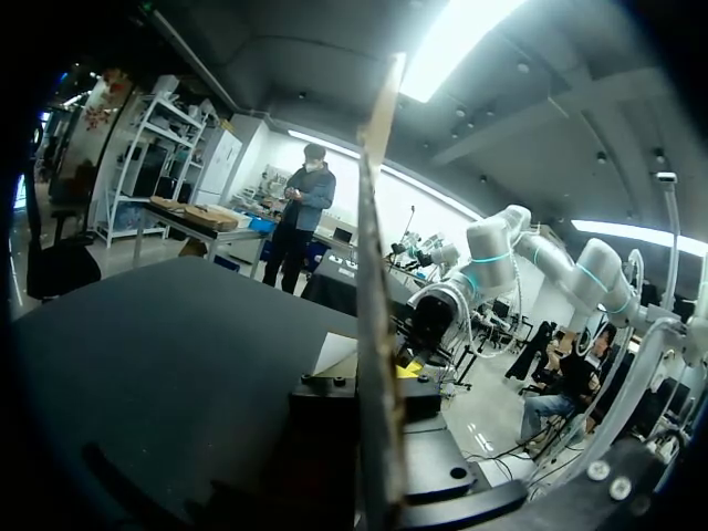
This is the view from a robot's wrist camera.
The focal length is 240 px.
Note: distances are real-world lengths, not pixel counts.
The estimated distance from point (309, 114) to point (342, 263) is 12.0ft.
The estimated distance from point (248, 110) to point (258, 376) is 15.8ft.
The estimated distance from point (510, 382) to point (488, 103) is 12.4ft.
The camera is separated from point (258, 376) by 1.0ft.
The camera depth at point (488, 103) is 6.7ft.
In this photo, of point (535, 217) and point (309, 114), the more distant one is point (535, 217).
